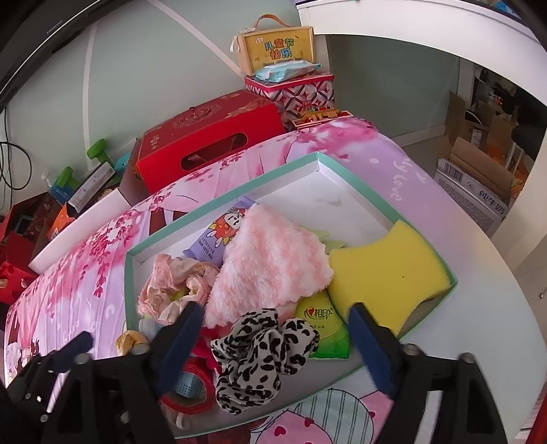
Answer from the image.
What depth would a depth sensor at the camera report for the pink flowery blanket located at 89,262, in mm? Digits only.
296
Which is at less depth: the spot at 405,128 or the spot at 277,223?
spot at 277,223
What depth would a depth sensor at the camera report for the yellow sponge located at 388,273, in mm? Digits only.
139
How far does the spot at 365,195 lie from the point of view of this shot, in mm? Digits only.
232
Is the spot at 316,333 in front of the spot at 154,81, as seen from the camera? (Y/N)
Y
